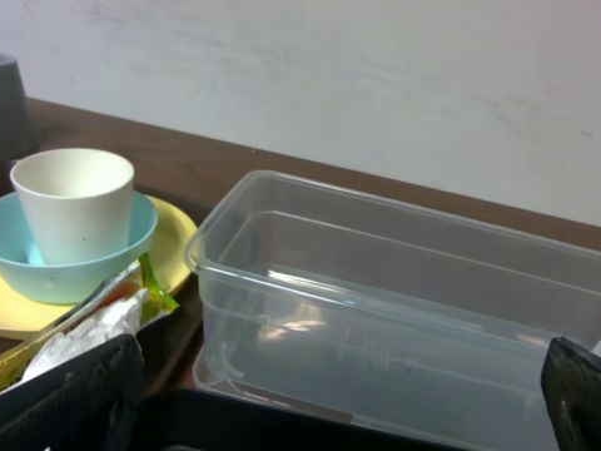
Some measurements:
camera depth of the point at column 492, row 130	20.6 inches
the point at column 244, row 206 depth (from camera)	12.1 inches
the point at column 565, row 224 to the point at column 286, row 365 depth separation	11.8 inches
extra camera distance the point at column 271, row 72 compared to the point at column 539, row 26	4.0 inches
the point at column 227, row 263 depth (from camera)	11.4 inches
the point at column 492, row 130 distance from the point at column 539, row 26	5.2 inches
distance from the point at column 244, row 206 to the point at column 271, row 72	12.4 inches
